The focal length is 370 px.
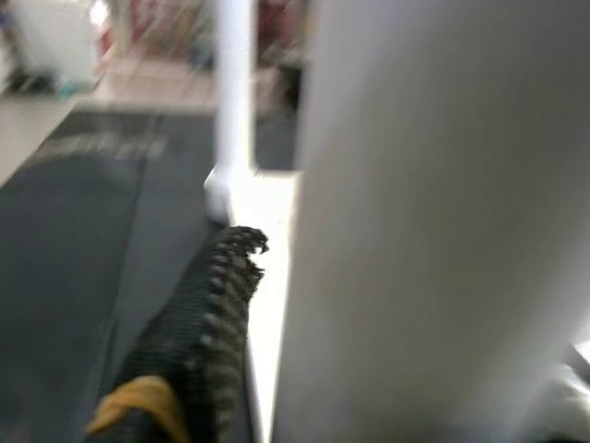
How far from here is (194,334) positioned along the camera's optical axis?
0.218 feet

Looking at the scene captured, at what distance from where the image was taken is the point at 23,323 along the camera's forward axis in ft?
0.770

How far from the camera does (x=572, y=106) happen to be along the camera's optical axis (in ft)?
0.143

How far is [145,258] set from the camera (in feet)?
1.009

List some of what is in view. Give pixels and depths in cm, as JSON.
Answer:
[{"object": "leg", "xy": [415, 231], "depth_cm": 5.4}]

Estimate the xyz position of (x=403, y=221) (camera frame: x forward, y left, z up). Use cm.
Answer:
(5.4, -1.6, -0.1)

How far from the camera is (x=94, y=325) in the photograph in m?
0.240

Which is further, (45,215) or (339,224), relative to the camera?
(45,215)

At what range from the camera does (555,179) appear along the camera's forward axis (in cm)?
4.7

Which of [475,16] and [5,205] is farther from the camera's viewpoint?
[5,205]

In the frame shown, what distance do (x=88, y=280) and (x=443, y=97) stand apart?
29.3cm

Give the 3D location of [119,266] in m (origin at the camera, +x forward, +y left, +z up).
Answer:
(0.294, 0.139, -0.040)

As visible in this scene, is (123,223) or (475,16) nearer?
(475,16)

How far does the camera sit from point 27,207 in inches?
14.08

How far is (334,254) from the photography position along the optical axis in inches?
2.40

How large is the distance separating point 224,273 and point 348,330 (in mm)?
28

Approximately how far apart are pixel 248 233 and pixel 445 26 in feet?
0.211
